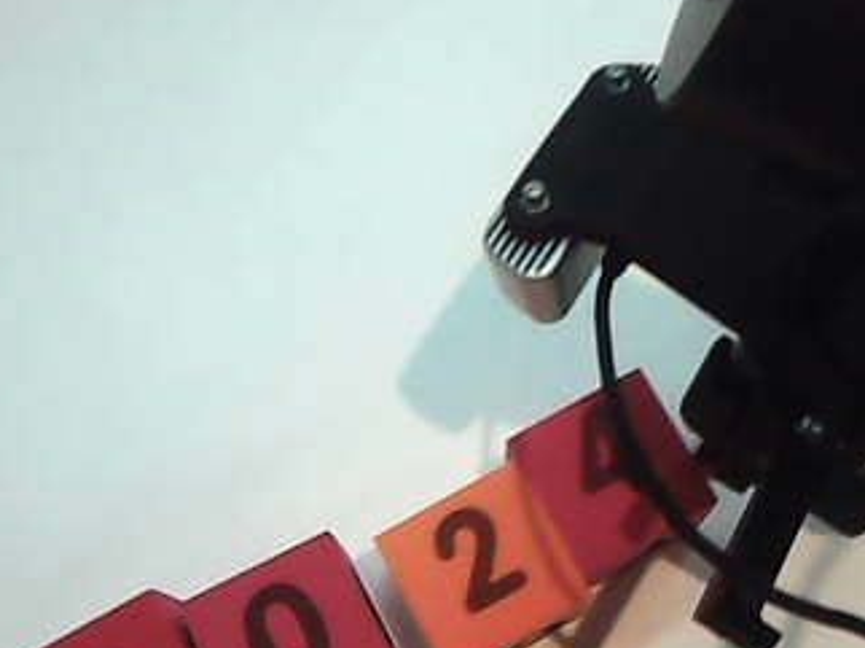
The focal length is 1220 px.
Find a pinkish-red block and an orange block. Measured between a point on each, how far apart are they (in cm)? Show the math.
Pinkish-red block: pixel (570, 461), depth ≈ 38.6 cm
Orange block: pixel (487, 576), depth ≈ 37.7 cm
Gap in the image plane ≈ 4.4 cm
Depth gap = 38.6 - 37.7 = 0.9 cm
Distance = √(gap in the image plane² + depth gap²) = √(4.4² + 0.9²) = 4.5 cm
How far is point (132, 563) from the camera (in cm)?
42.5
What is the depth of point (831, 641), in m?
0.426
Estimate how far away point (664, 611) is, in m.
0.427
